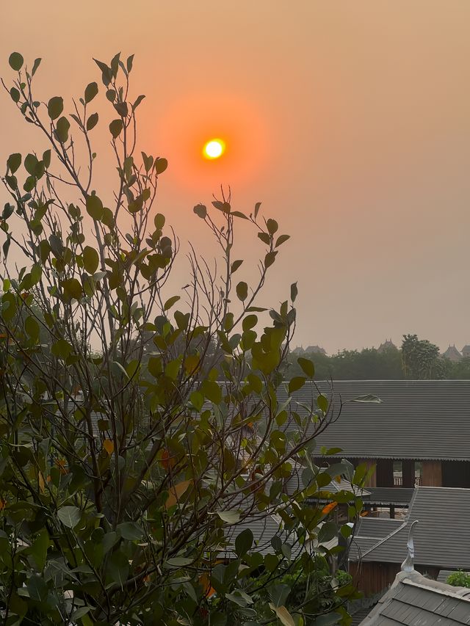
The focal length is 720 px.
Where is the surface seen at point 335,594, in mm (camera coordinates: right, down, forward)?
(371, 1041, 2678)

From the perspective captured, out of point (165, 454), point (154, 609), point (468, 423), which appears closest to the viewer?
point (154, 609)

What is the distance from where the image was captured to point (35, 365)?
2363 mm

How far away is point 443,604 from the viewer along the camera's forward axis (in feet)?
18.3

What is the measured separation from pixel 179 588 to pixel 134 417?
2.03ft

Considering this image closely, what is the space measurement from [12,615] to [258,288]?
4.71 feet

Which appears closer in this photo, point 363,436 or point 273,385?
point 273,385

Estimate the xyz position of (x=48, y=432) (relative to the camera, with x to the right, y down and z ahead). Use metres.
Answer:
(-0.66, 0.43, 2.57)

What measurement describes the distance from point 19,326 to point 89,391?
76 centimetres

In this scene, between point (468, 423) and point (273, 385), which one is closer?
point (273, 385)

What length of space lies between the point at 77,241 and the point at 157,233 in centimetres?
36

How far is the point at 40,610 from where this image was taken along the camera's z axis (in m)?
2.07

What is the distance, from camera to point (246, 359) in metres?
3.08

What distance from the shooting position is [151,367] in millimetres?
2500

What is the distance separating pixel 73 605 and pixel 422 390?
34.0 metres

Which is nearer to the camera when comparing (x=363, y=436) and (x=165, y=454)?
(x=165, y=454)

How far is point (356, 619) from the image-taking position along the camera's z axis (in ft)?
68.7

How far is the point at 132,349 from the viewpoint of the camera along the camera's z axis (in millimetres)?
2729

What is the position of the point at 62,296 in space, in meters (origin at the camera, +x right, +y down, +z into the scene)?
(-0.58, -0.05, 2.43)

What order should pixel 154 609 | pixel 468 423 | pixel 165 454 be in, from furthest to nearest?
pixel 468 423 > pixel 165 454 > pixel 154 609

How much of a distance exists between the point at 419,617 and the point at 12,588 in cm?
437

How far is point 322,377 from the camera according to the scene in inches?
2469

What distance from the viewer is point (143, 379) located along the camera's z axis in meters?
2.69
